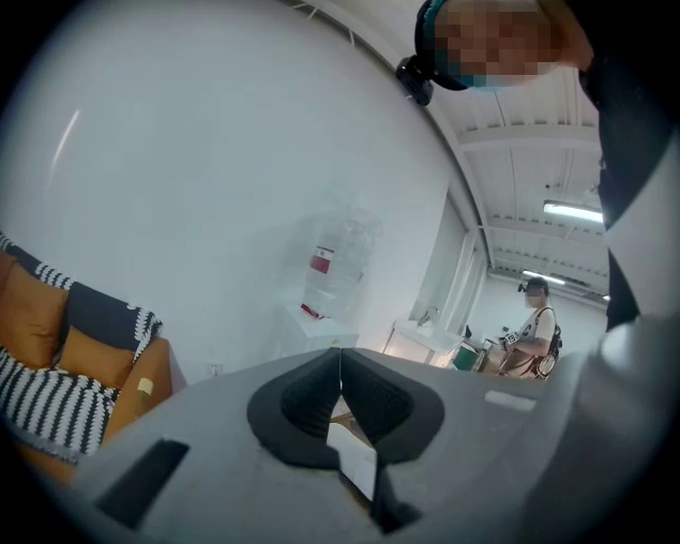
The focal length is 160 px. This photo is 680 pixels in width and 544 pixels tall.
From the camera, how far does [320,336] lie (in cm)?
59.9

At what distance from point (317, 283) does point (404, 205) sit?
95.0 centimetres

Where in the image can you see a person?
(533, 327)

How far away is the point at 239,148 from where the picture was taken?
1.726 ft

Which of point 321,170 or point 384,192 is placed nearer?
point 321,170

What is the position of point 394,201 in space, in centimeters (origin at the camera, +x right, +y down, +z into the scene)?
(39.6, -51.0, 108.5)

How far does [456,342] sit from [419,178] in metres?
1.637

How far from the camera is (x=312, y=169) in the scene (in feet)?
2.375

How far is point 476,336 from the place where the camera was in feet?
13.042

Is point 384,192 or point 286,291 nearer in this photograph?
point 286,291

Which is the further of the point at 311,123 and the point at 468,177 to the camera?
the point at 468,177

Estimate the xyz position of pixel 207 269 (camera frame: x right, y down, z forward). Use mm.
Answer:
(-567, -10, 578)

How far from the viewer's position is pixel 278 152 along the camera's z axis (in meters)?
0.620

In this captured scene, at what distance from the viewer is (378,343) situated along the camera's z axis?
4.450ft

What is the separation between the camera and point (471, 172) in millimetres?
1510

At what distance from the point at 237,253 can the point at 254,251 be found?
0.076 m

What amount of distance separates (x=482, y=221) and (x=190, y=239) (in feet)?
12.740

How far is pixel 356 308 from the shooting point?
1.087 meters
